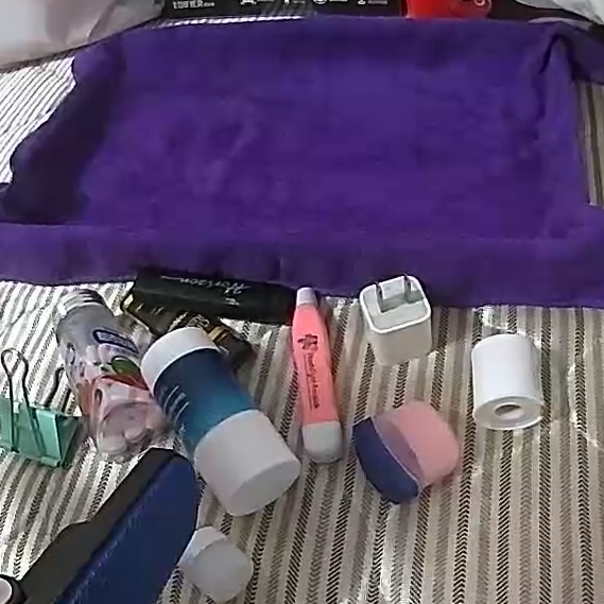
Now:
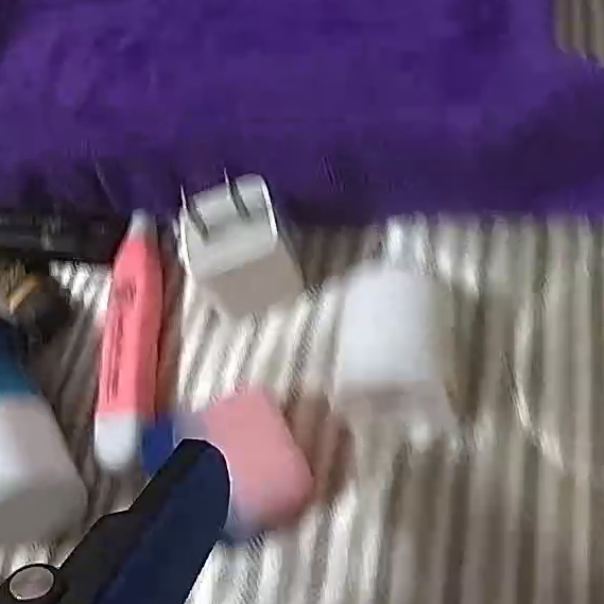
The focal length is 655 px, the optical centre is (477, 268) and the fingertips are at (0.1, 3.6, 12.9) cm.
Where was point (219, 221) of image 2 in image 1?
[393, 300]
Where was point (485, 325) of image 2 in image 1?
[549, 372]
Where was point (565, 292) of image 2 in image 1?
[593, 352]
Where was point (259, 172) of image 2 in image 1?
[408, 269]
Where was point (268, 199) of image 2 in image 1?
[421, 289]
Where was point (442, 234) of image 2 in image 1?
[518, 313]
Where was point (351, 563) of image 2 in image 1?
[484, 511]
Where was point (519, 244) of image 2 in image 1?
[564, 322]
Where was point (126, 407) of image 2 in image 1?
[330, 416]
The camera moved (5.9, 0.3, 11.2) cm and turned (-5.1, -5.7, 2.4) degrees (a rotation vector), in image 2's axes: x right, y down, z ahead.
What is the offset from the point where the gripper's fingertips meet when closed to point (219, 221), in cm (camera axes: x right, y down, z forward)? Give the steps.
In image 1: (393, 300)
Lens distortion: significant, but it mostly cancels in the depth
Without the rotation = (393, 300) rotated by (5.1, 5.7, -2.4) degrees = (459, 244)
Disparity in x = 459 - 219 = 240 px
Pixels from centre = 459 - 477 = -18 px
Depth = (focal length × move right - pixels from centre × move ahead) / disparity = (655 × 5.9 - (-18) × 11.2) / 240 = (3864.5 - (-201.6)) / 240 = 4066.1 / 240 = 16.9 cm
Right of the camera ≈ -7.1 cm
Down from the camera ≈ -1.3 cm
From the fingertips = (right, down, depth) - fingertips = (-7.1, -1.3, 16.9) - (0.1, 3.6, 12.9) = (-7.2, -4.9, 4.0) cm
Would closing now pinch that exact spot? no
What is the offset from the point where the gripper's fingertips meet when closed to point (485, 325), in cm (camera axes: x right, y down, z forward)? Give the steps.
In image 1: (549, 372)
Lens distortion: small
Without the rotation = (549, 372) rotated by (5.1, 5.7, -2.4) degrees = (618, 310)
Disparity in x = 618 - 485 = 133 px
Pixels from centre = 618 - 477 = 141 px
Depth = (focal length × move right - pixels from centre × move ahead) / disparity = (655 × 5.9 - 141 × 11.2) / 133 = (3864.5 - 1579.2) / 133 = 2285.3 / 133 = 17.2 cm
Right of the camera = (x - centre x) × depth / focal length = (485 - 477) × 17.2 / 655 = 0.2 cm
Down from the camera = (y - centre y) × depth / focal length = (325 - 268) × 17.2 / 655 = 1.5 cm
From the fingertips = (right, down, depth) - fingertips = (0.2, 1.5, 17.2) - (0.1, 3.6, 12.9) = (0.1, -2.1, 4.3) cm
Would closing now pinch that exact spot? no
